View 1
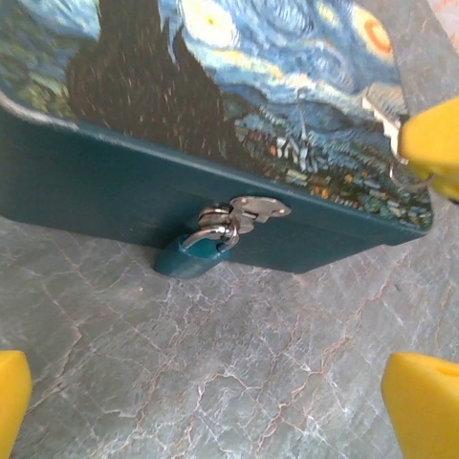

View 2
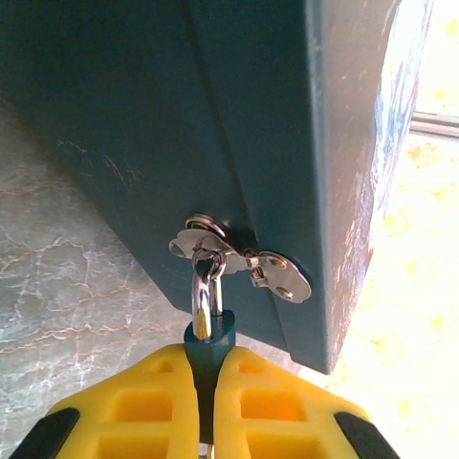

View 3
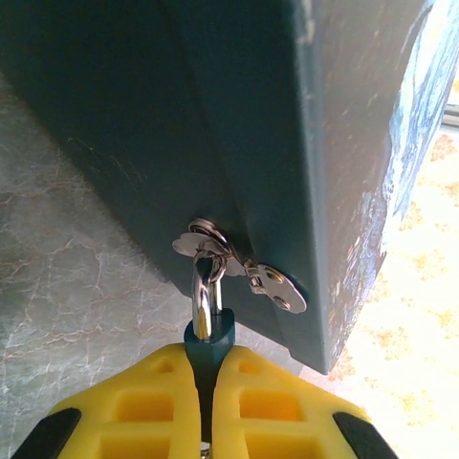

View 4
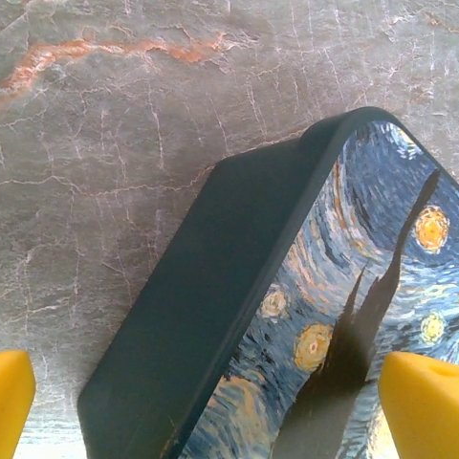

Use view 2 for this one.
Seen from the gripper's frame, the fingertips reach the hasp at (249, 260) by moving 1 centimetre right, 3 centimetres up and 1 centimetre forward.
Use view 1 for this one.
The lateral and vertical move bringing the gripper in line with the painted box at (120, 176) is 3 centimetres left and 4 centimetres up.
